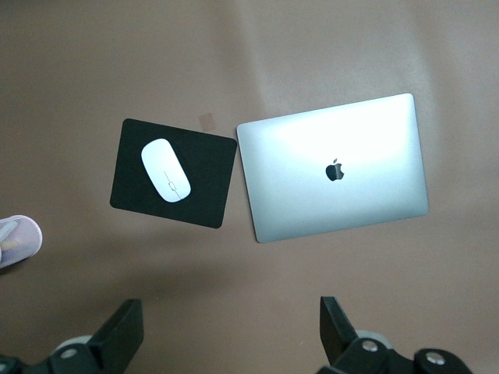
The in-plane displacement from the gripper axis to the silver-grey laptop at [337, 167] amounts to 15.7 cm right and 6.9 cm up.
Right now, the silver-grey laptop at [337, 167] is 40.2 cm from the gripper tips.
